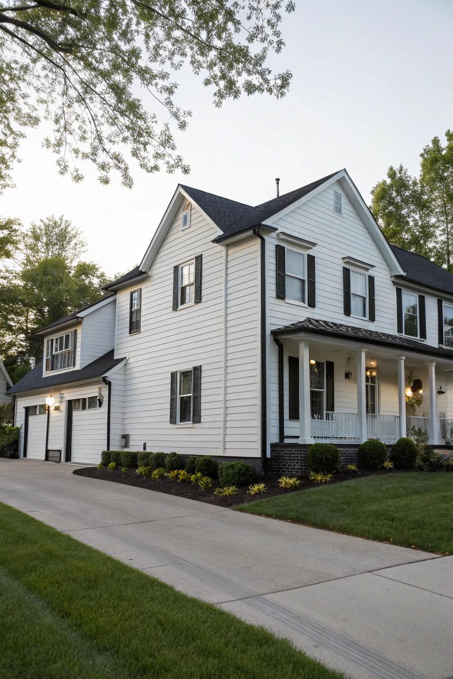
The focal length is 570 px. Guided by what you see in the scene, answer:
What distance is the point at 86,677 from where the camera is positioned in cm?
351

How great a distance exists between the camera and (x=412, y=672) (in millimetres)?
3912

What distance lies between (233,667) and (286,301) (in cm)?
1206

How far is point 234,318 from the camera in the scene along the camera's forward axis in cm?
1535

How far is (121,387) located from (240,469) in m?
7.94

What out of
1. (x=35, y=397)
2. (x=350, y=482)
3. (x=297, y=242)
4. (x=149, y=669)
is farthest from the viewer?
(x=35, y=397)

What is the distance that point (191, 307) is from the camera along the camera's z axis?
17.2 m

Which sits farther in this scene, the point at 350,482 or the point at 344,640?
the point at 350,482

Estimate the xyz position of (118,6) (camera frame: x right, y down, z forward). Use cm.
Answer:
(-200, -617, 1047)

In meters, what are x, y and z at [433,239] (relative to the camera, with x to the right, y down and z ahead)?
(12.13, -5.86, 33.09)

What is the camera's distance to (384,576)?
250 inches

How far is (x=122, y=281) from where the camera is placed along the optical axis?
68.4ft

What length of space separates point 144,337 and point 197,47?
10503mm

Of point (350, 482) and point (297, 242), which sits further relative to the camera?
point (297, 242)

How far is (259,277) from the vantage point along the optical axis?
14695 mm

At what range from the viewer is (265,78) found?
10.8 meters

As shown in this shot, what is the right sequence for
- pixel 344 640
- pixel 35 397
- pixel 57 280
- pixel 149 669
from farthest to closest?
pixel 57 280 > pixel 35 397 > pixel 344 640 > pixel 149 669

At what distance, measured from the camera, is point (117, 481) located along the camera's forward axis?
52.4 ft

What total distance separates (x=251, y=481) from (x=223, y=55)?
363 inches

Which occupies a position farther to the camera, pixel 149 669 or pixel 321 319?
pixel 321 319

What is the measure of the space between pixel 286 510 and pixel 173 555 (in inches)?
143

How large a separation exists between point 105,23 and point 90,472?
12.6 metres

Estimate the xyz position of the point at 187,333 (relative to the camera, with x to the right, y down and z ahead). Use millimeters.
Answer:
(-1174, -195, 17156)
